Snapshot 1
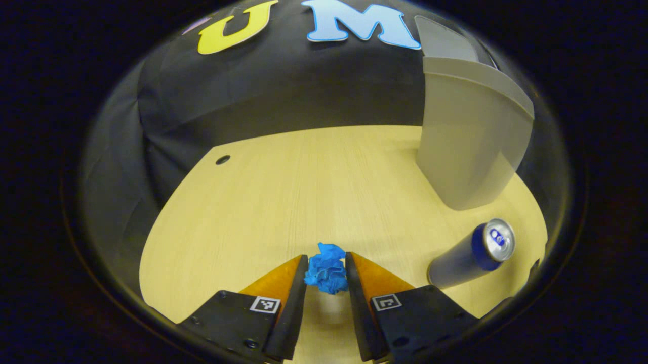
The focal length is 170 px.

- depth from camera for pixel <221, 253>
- ~22.0cm
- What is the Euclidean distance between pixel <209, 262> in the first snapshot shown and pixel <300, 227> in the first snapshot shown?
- ~18.8cm
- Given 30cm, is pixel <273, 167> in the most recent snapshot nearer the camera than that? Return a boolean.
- false
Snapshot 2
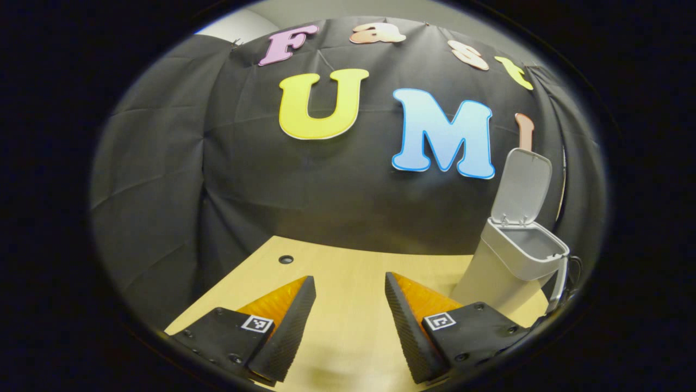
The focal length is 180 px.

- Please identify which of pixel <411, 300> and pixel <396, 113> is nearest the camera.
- pixel <411, 300>
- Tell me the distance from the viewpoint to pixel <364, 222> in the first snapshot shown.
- ~25.7cm
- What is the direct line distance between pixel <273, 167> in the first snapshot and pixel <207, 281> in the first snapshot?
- ~33.9cm
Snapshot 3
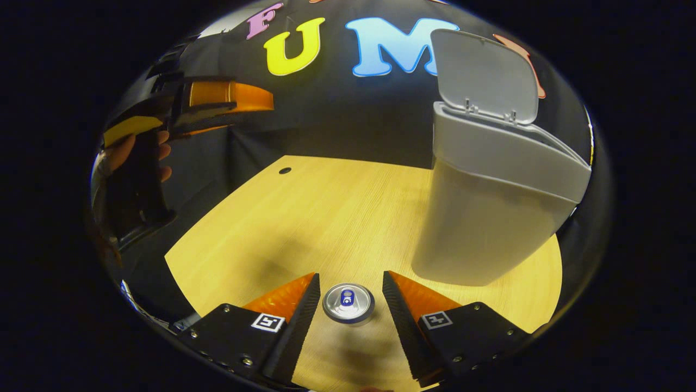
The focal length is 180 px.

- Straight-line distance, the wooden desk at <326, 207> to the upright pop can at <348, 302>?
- ~30.4cm
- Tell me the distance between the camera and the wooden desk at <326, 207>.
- ~42.1cm
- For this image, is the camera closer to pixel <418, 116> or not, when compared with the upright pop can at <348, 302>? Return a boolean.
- false
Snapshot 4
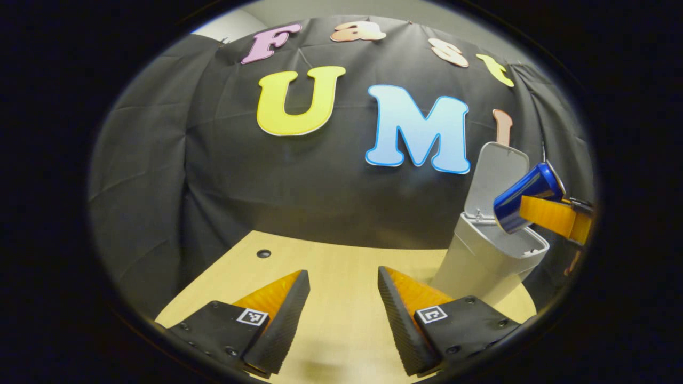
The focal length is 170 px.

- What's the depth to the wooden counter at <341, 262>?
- ~57.5cm
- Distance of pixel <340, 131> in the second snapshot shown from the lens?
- ~53.6cm
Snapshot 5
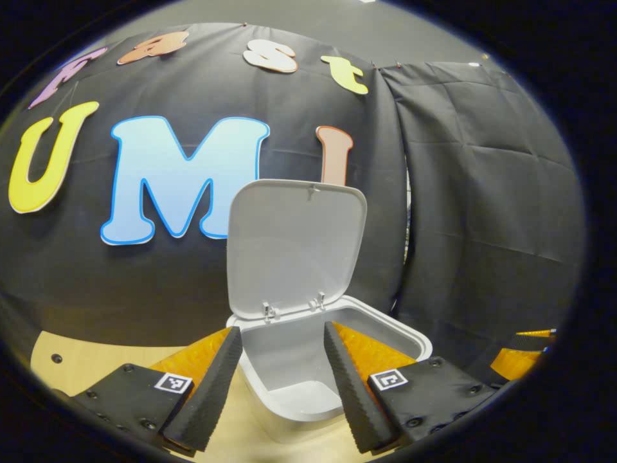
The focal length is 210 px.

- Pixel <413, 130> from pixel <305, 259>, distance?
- ~73.5cm
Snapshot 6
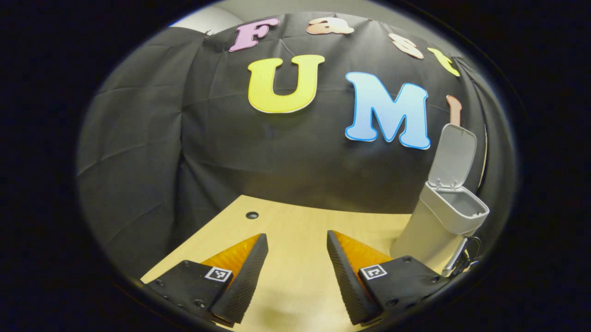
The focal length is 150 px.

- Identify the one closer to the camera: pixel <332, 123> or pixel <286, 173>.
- pixel <332, 123>
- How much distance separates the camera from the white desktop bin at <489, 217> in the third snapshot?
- ~12.7cm
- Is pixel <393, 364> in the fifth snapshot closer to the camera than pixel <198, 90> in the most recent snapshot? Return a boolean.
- true
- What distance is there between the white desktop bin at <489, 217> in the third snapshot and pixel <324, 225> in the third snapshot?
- ~31.3cm
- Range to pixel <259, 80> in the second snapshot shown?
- ~50.5cm
